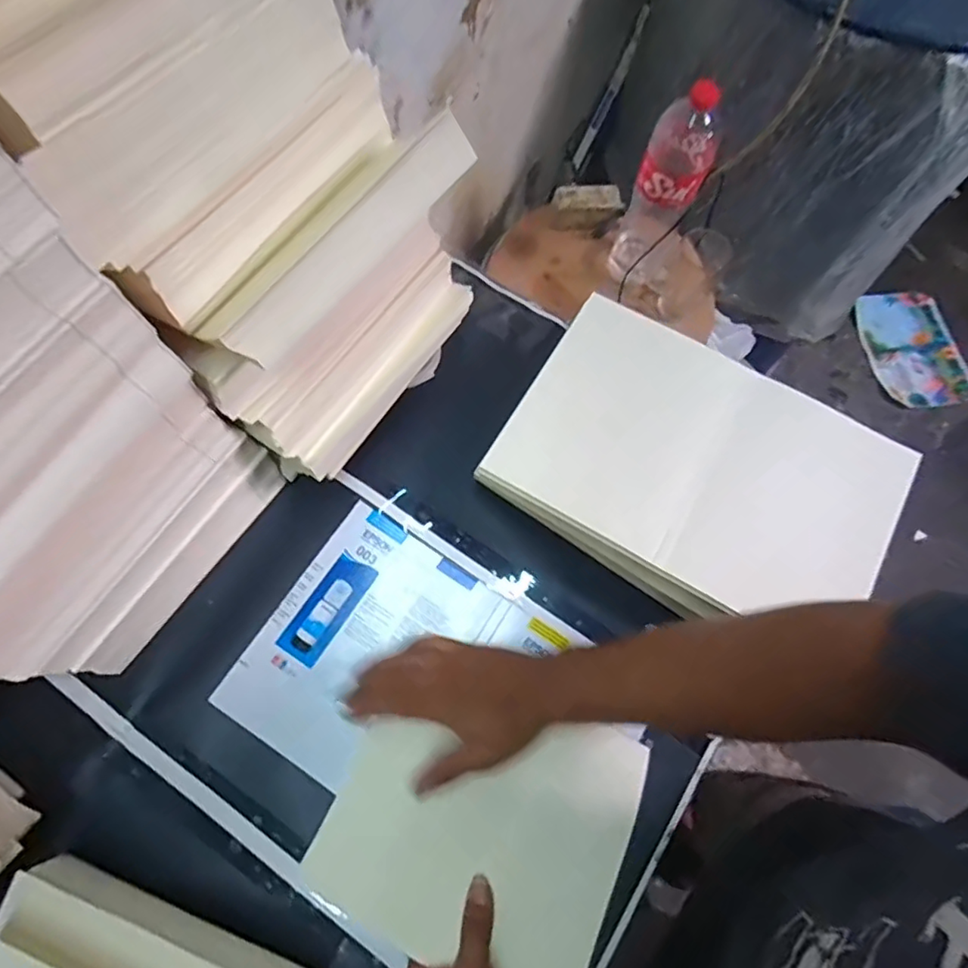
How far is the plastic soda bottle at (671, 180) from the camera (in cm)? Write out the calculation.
Edge pixels: (709, 77), (629, 279)
Actual span ≈ 30.8 cm
Apparent span = sqrt((709 - 629)^2 + (279 - 77)^2) = 217 px
Focal length ≈ 580 px
Distance = focal length * actual span / apparent span = 580 * 30.8 / 217 = 82.3 cm
